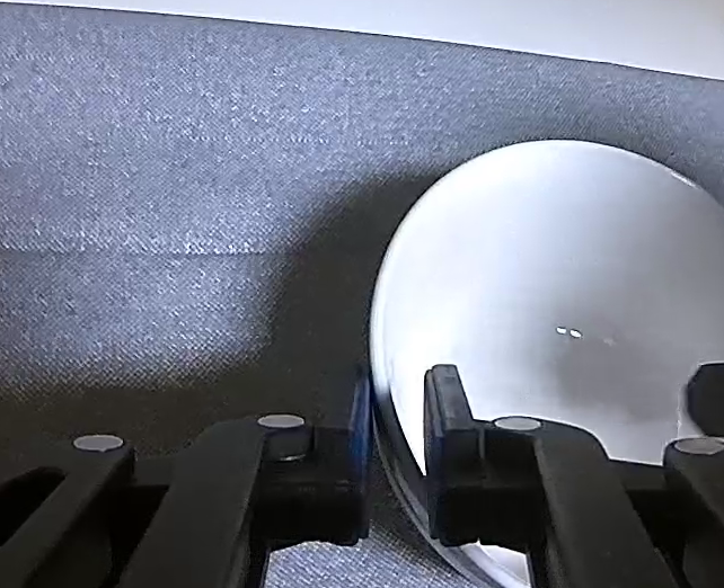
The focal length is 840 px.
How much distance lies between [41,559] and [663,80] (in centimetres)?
30.0

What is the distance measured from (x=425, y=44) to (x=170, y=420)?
6.26 inches

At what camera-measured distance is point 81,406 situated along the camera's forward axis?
197 millimetres

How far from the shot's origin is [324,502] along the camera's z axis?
107 mm

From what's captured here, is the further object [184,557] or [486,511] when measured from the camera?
[486,511]

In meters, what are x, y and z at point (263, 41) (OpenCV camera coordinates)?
(-0.033, -0.081, 0.263)

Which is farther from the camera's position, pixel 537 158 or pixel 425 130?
pixel 425 130

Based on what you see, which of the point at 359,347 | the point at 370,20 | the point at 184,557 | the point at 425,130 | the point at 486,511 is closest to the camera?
the point at 184,557

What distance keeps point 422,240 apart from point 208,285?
6.8cm

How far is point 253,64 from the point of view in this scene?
258 millimetres

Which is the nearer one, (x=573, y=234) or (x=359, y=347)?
(x=573, y=234)

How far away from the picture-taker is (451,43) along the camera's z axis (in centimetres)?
28.8

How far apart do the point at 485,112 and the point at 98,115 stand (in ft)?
0.414

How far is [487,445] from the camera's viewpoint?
11.4 cm

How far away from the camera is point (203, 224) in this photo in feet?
0.753

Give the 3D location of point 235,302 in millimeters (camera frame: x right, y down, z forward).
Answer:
(-33, 3, 222)

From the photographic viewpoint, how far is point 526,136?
10.92 inches

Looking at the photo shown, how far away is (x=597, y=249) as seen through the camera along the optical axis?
0.205m

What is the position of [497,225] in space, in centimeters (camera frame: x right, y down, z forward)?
(3.2, -1.6, 19.5)

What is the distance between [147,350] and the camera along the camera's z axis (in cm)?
20.9

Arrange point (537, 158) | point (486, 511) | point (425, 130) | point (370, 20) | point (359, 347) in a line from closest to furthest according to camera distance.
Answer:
point (486, 511) < point (537, 158) < point (359, 347) < point (425, 130) < point (370, 20)

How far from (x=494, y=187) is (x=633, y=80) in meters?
0.148

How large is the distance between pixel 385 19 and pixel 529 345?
0.148 meters
